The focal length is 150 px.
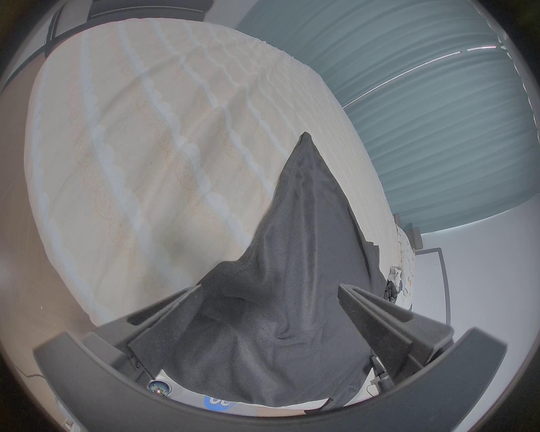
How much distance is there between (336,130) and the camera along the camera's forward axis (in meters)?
0.519

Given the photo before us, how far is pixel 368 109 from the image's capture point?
1.010 metres

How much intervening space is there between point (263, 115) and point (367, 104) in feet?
4.740

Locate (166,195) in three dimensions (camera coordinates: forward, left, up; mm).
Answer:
(115, 92, 18)

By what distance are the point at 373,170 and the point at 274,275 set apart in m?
1.198

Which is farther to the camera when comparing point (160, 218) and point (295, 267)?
point (295, 267)

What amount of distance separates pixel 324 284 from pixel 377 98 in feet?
5.262

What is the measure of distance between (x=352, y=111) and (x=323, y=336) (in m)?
1.643

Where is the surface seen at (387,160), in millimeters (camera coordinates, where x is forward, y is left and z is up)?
(1190, -1178, 553)

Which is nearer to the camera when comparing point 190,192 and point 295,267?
point 190,192

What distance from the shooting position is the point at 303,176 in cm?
24.7

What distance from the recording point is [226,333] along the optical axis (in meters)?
0.111

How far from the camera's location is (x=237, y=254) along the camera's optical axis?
15.1cm

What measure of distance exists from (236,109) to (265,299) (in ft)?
0.861

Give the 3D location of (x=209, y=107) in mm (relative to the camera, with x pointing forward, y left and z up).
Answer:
(162, 81, 146)

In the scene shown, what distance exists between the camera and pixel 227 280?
0.128 meters

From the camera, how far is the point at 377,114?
3.264 feet

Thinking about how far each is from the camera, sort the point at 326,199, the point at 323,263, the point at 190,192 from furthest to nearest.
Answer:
1. the point at 326,199
2. the point at 323,263
3. the point at 190,192

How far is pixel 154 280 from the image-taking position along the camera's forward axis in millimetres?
94

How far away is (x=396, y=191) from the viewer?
4.279 ft

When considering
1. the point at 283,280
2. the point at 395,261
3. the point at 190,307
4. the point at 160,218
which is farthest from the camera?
the point at 395,261

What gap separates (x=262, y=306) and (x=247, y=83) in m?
0.365

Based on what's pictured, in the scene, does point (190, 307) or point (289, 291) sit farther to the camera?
point (289, 291)
